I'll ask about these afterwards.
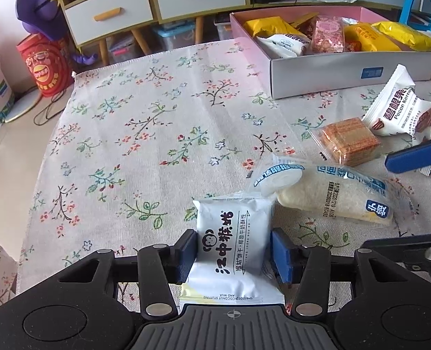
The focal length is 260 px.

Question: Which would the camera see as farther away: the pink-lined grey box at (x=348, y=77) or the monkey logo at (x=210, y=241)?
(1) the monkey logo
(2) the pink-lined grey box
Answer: 2

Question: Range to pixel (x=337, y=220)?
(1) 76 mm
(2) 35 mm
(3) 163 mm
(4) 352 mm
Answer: 3

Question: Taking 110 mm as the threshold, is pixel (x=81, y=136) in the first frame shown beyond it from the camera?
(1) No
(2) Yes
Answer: 2

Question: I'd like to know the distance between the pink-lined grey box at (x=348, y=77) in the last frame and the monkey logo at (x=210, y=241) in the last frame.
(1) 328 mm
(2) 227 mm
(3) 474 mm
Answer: 2

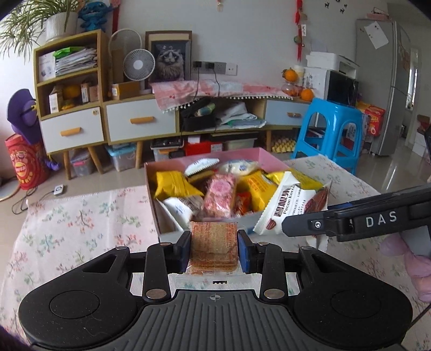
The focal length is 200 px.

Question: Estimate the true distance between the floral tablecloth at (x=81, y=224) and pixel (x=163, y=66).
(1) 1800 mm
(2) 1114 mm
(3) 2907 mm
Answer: 2

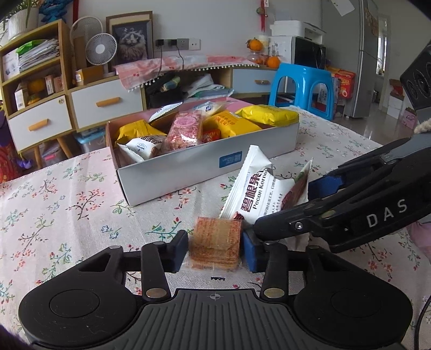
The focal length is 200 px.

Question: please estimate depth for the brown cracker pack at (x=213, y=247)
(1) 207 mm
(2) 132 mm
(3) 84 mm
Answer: 2

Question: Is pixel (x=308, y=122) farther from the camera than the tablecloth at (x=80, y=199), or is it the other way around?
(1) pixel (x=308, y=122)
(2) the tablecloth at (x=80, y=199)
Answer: 1

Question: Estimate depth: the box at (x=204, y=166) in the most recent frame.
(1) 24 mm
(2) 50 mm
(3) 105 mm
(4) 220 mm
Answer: 4

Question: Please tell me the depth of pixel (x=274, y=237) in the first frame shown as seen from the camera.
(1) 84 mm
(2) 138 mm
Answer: 2

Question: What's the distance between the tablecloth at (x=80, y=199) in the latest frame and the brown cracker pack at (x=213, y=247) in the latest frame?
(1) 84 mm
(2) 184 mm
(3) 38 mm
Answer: 2

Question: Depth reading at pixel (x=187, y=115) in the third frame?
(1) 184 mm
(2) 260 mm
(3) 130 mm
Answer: 2

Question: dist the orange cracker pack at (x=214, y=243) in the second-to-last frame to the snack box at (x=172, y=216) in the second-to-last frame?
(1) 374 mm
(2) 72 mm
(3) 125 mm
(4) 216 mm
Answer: 3

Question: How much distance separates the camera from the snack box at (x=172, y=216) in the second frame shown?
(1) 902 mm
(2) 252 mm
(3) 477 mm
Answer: 2

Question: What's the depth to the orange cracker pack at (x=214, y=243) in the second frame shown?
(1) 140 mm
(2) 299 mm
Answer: 1

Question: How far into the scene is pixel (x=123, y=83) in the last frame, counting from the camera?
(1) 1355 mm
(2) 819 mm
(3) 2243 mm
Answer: 2

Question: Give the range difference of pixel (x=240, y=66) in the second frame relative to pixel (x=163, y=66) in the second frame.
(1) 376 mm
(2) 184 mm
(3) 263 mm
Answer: 2

